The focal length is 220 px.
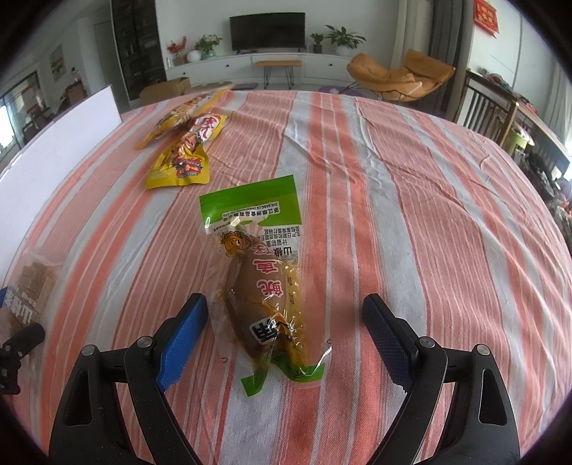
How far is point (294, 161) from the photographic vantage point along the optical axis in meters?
0.195

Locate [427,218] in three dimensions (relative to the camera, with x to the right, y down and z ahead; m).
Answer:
(0.118, -0.015, 0.152)

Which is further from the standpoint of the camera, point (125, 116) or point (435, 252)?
point (125, 116)

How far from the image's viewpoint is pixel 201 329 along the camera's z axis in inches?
3.97

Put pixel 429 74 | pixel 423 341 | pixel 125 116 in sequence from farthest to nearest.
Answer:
pixel 429 74 → pixel 125 116 → pixel 423 341

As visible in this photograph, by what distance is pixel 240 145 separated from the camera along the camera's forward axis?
0.217 meters

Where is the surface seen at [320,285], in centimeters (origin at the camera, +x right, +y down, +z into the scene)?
(2.1, 2.7, 12.2)

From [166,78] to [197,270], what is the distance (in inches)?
124.47

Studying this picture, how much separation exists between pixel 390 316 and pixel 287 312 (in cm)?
4.6

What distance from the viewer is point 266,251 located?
0.112 metres

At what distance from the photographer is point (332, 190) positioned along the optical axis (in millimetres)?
170

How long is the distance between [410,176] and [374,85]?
1494 mm

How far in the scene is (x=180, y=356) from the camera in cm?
7.3

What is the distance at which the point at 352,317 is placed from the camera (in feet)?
0.360

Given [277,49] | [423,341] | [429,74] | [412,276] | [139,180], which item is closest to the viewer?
[423,341]

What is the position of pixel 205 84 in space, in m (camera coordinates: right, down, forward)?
(-0.941, -1.843, 2.082)

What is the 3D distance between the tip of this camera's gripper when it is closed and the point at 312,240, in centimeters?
4.1

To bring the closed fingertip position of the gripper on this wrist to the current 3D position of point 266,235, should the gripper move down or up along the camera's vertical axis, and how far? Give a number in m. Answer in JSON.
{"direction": "up", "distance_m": 0.037}

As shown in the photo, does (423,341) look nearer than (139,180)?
Yes

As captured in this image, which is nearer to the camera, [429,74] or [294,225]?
[294,225]

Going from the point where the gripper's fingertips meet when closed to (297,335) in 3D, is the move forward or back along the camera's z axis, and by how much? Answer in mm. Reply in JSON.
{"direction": "back", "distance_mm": 38}

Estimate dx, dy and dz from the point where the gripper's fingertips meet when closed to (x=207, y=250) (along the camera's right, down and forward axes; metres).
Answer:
(-0.050, -0.027, 0.009)

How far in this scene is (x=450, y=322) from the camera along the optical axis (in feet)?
0.329

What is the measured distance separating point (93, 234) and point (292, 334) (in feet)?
0.641

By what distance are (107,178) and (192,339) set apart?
0.244m

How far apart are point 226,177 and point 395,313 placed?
0.542 feet

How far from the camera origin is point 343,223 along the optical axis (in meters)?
0.150
